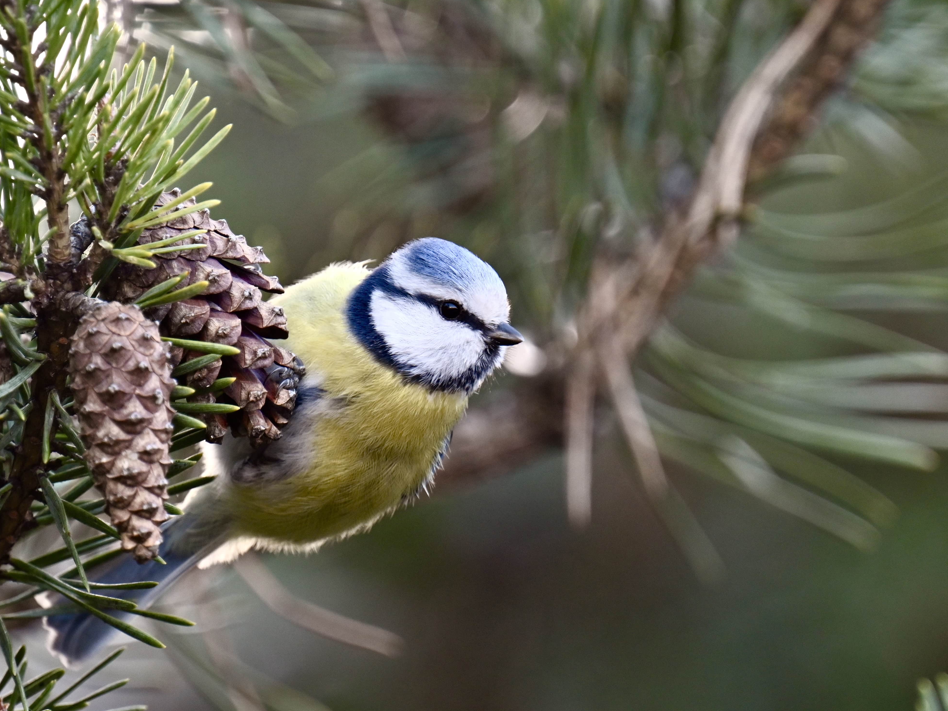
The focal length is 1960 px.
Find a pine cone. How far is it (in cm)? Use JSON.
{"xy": [124, 418], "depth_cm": 36.1}
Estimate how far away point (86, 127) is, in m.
0.364
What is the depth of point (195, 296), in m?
0.391
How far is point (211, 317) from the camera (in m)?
0.397
